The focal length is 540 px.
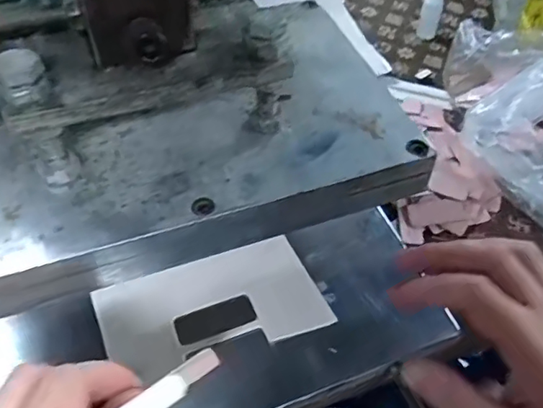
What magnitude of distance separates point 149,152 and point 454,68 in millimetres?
418

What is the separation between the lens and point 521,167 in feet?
1.55

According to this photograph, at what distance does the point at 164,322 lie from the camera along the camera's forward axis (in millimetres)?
341

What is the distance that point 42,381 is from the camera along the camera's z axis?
9.29 inches

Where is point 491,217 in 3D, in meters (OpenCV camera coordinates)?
(0.207, 0.012, 0.497)

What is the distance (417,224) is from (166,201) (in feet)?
0.89

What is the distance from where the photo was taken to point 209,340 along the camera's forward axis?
33.5 centimetres

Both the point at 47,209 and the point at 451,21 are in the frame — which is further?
the point at 451,21

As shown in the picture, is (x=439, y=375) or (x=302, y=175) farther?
(x=302, y=175)

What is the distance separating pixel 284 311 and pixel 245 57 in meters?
0.16

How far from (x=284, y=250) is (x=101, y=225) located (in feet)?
0.45

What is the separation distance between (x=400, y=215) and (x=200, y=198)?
0.822 ft

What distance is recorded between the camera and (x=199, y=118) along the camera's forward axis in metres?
0.33

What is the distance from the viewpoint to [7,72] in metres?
0.25

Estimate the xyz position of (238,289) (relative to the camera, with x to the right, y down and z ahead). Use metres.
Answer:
(-0.022, 0.056, 0.357)

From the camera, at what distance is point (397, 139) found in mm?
316

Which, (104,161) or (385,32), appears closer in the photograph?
(104,161)

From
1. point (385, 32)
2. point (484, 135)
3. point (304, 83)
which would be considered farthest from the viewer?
point (385, 32)

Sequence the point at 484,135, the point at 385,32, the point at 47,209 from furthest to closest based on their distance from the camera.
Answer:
1. the point at 385,32
2. the point at 484,135
3. the point at 47,209

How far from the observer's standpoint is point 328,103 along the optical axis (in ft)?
1.11

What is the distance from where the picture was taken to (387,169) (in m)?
0.31

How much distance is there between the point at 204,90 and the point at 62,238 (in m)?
0.10

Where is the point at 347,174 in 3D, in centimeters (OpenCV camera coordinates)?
(4.2, -1.7, 30.2)
